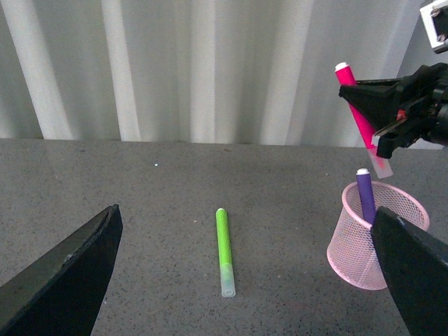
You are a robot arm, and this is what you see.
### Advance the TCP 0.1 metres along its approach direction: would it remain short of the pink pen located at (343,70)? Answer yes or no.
Yes

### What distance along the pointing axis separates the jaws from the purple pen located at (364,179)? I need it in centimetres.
About 22.4 centimetres

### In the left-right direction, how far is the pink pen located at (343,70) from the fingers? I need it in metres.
0.115 metres to the right

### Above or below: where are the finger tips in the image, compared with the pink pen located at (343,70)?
Below

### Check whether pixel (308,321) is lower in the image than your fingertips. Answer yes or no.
Yes

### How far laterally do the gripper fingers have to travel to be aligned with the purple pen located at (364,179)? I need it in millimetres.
167 millimetres to the right

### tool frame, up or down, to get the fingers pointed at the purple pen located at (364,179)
Down

